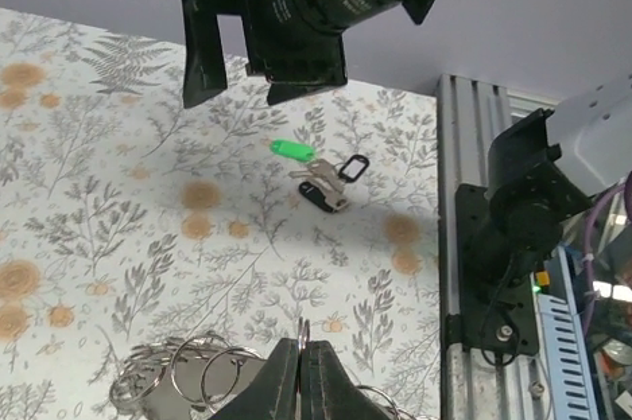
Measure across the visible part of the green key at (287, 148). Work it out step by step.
Physical size ≈ 5.0 cm
Edge pixels: (270, 144), (315, 155)
Size in pixels = √((315 - 270)² + (155 - 144)²) = 46 px
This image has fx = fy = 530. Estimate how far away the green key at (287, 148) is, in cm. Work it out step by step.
Depth = focal length · physical size / size in pixels = 530 · 5.0 / 46 = 57.6 cm
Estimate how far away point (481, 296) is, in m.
0.485
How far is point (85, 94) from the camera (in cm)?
57.6
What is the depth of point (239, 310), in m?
0.451
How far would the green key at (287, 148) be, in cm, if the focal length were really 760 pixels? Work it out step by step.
Depth = focal length · physical size / size in pixels = 760 · 5.0 / 46 = 82.6 cm
